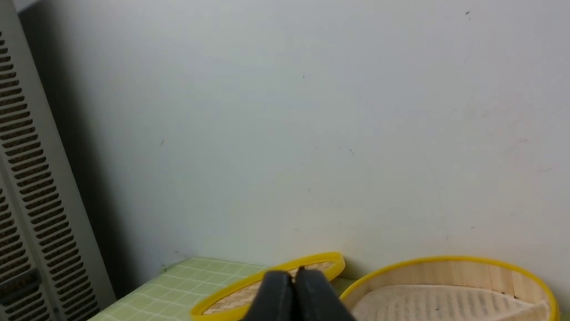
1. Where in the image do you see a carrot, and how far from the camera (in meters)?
No carrot in this image
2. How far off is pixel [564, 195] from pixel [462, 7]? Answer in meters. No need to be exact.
0.26 m
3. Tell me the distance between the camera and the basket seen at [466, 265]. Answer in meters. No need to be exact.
0.70 m
